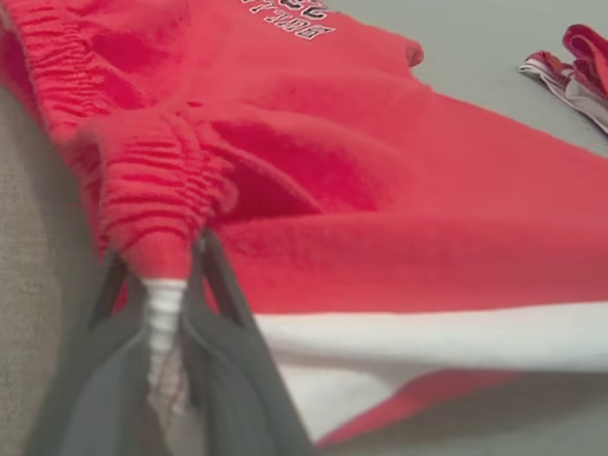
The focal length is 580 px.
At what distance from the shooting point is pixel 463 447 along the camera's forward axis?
0.652 ft

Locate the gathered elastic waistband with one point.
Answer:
(158,185)

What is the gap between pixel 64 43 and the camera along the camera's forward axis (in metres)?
0.173

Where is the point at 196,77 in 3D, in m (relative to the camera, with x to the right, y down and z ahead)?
(-0.040, -0.057, 0.214)

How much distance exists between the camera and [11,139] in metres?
0.180

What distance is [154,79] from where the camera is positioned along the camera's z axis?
20.1 cm

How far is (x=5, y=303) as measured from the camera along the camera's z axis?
0.469ft

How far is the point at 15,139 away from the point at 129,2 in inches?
2.62

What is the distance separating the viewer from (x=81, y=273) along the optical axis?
0.161m

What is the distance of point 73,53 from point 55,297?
7.9 cm

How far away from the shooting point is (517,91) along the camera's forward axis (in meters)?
0.493

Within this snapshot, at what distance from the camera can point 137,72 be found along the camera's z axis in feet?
0.656

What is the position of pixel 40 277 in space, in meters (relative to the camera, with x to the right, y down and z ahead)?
(-0.074, 0.015, 0.153)

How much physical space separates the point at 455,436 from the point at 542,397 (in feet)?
0.170
